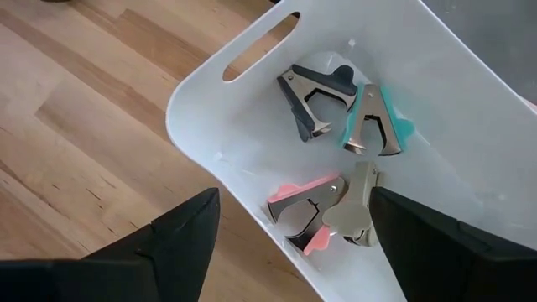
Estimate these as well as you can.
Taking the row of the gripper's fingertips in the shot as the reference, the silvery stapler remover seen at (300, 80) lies above it.
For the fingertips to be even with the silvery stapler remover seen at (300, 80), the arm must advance 10.4 centimeters.
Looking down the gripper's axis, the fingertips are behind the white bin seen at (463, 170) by 7.6 centimeters.
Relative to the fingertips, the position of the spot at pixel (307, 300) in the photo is lower.
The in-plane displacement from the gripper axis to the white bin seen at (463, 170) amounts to 12.2 centimeters to the right and 2.4 centimeters down.
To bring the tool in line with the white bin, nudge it right.
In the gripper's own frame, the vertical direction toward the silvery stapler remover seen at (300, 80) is up.
